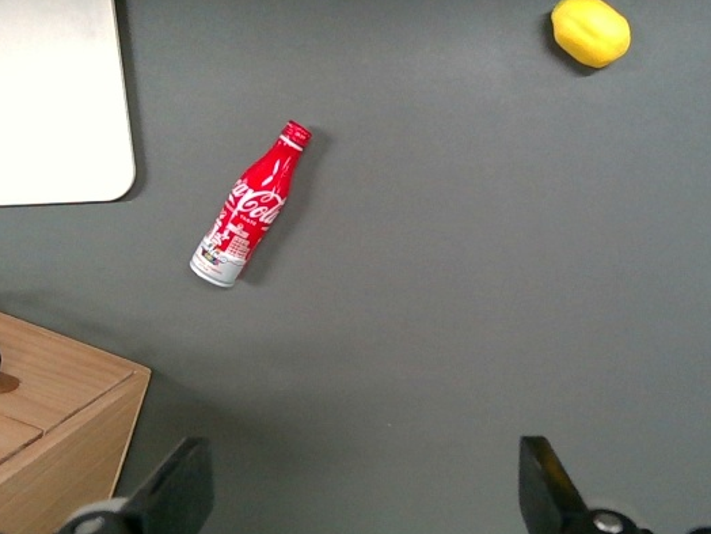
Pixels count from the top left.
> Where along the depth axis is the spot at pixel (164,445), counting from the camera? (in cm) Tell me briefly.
The camera sees the spot at pixel (164,445) at a depth of 63.7cm.
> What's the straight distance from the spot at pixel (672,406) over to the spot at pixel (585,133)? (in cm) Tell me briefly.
The distance from the spot at pixel (672,406) to the spot at pixel (585,133) is 33.3cm.
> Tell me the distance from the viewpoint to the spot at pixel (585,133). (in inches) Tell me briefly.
The estimated depth of the spot at pixel (585,133) from the camera is 21.3in.
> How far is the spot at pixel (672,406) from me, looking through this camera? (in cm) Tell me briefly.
Measured from the camera, the spot at pixel (672,406) is 58.2cm away.
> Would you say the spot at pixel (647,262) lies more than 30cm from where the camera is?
Yes.
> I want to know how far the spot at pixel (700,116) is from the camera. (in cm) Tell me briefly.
The spot at pixel (700,116) lies at roughly 52.8cm from the camera.
